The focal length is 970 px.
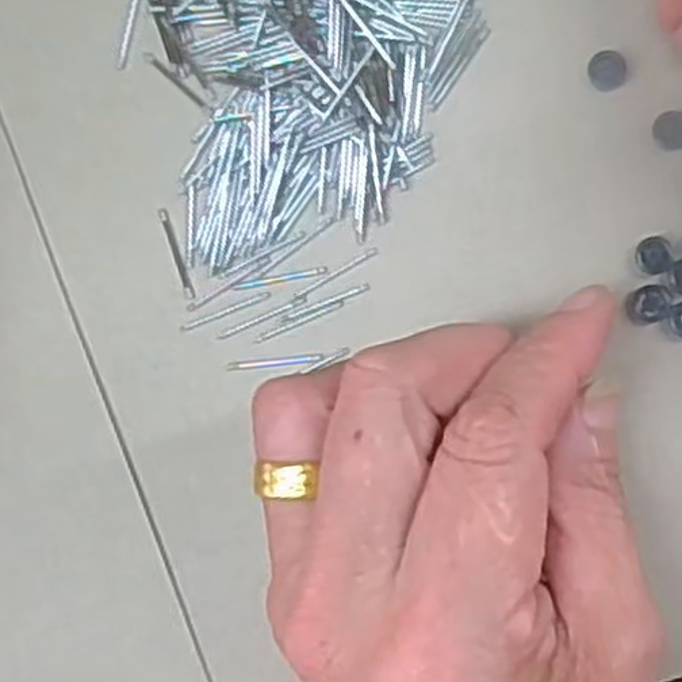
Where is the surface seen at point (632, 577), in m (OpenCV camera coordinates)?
(0.060, 0.048, 0.194)

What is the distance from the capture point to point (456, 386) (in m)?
0.19

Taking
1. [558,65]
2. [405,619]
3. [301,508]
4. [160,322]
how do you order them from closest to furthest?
[405,619] < [301,508] < [558,65] < [160,322]

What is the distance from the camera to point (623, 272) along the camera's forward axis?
0.759 ft

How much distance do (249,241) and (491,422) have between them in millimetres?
103

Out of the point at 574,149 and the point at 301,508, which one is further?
the point at 574,149

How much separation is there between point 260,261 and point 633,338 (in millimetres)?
97

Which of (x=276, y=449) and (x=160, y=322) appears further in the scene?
(x=160, y=322)

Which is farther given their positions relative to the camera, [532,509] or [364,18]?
[364,18]

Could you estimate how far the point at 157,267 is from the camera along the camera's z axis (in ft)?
0.87

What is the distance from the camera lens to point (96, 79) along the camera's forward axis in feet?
0.88

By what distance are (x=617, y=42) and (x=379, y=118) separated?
2.44 inches

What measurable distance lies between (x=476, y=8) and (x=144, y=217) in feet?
0.34

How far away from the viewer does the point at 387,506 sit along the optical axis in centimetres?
18.1

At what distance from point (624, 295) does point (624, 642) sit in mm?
84

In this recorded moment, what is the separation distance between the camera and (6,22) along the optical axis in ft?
0.91

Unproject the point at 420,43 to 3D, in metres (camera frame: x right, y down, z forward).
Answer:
(0.020, -0.075, 0.242)

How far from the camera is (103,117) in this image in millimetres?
267

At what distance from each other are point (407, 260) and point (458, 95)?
0.04 metres

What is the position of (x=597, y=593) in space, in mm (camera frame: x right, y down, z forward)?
(52, 51, 192)

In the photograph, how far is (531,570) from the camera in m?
0.17

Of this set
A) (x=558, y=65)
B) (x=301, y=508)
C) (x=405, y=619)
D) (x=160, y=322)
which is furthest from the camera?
(x=160, y=322)

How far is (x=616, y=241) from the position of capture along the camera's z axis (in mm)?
232
